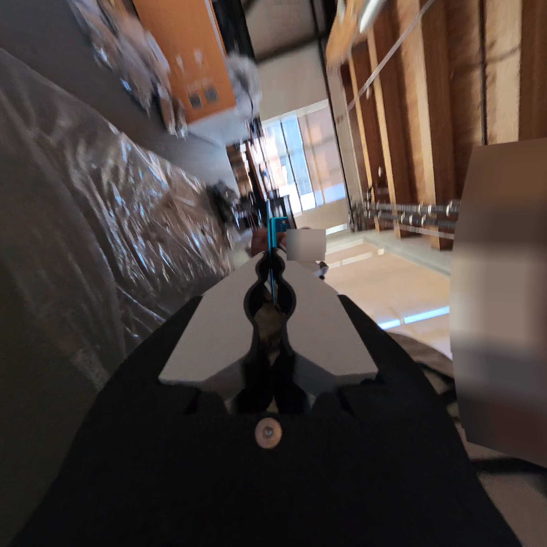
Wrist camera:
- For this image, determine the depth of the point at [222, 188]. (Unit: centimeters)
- Maybe 40.5 cm.
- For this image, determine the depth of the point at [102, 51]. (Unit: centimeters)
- Maybe 18.2 cm.
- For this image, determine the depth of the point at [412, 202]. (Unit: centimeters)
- Maybe 456.5 cm.
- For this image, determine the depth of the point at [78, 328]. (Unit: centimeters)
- Maybe 10.7 cm.
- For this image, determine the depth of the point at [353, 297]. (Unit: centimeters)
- Maybe 330.7 cm.
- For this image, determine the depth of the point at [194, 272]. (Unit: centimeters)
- Maybe 24.6 cm.
